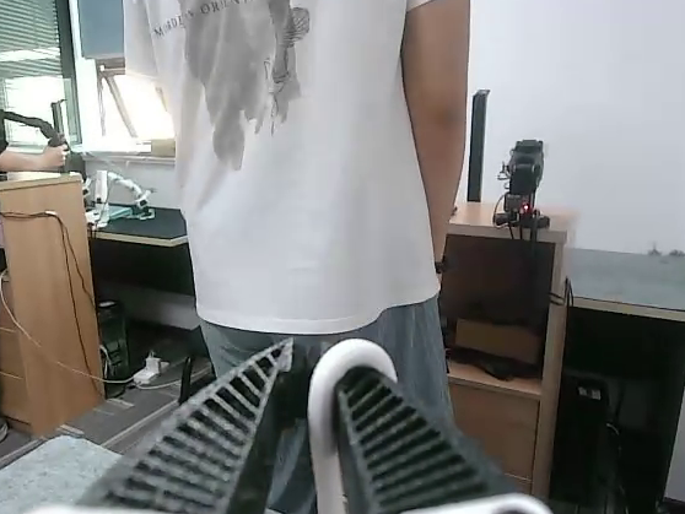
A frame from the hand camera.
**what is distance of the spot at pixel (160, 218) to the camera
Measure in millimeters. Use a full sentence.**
The spot at pixel (160, 218) lies at roughly 2090 mm from the camera.

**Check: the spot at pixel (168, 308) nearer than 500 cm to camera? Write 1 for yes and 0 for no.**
1

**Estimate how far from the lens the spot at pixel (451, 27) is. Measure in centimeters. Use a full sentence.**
The camera is separated from the spot at pixel (451, 27) by 57.6 cm.

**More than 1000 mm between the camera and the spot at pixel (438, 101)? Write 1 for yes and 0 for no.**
0

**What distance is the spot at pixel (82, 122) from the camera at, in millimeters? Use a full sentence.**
The spot at pixel (82, 122) lies at roughly 2633 mm from the camera.

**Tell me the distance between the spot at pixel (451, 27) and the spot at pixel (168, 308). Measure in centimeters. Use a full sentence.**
Measured in 3D, the distance from the spot at pixel (451, 27) to the spot at pixel (168, 308) is 189.0 cm.

